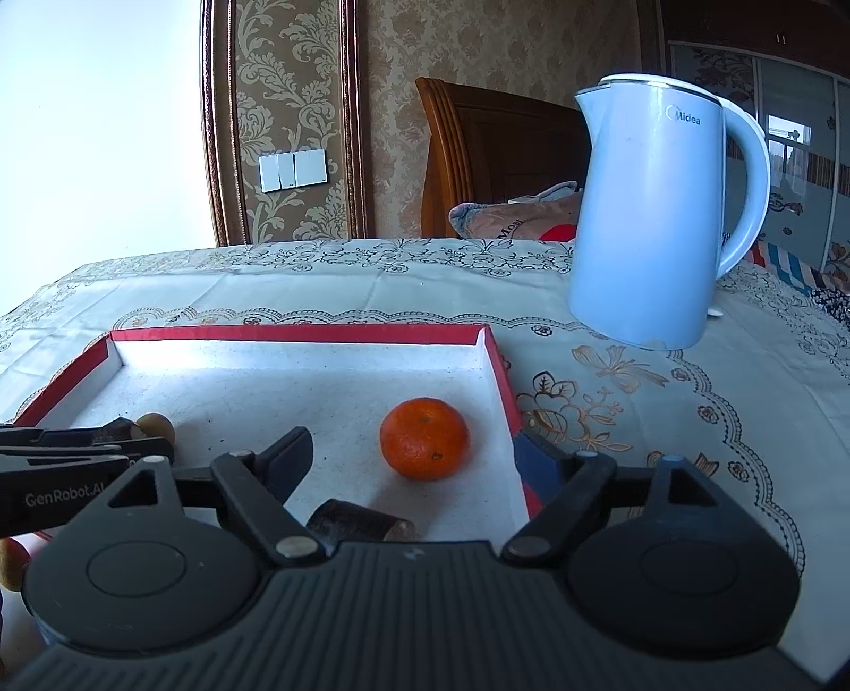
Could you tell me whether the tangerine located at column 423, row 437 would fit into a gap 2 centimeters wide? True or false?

false

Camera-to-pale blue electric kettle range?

approximately 28.2 centimeters

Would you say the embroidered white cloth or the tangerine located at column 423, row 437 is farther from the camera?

the embroidered white cloth

